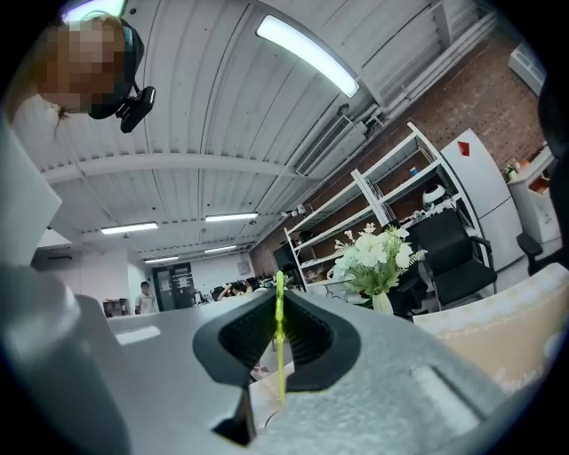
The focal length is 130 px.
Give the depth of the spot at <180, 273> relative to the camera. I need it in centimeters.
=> That's 459.0 centimeters.
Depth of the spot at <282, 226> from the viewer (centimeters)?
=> Its depth is about 437.7 centimeters.
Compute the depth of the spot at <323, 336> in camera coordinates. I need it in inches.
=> The depth is 2.5 inches.
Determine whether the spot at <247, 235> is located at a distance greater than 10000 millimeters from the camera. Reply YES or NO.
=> NO
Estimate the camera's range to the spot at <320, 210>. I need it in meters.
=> 2.356 meters, roughly.
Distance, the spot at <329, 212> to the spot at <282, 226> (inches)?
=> Best guess: 77.7 inches.
